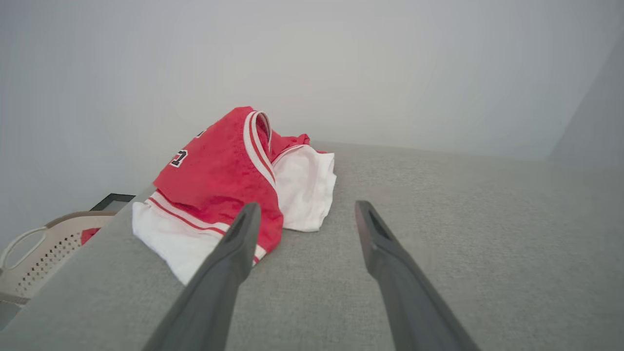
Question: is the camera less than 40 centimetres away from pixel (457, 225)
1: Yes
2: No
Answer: 1

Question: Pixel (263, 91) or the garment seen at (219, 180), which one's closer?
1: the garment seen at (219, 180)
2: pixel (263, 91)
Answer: 1

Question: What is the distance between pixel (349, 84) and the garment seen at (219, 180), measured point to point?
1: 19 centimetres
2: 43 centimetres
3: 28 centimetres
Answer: 2

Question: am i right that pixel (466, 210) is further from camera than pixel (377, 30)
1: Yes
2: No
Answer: 2

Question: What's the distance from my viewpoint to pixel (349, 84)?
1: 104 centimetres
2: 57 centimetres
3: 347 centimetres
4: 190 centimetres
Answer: 2

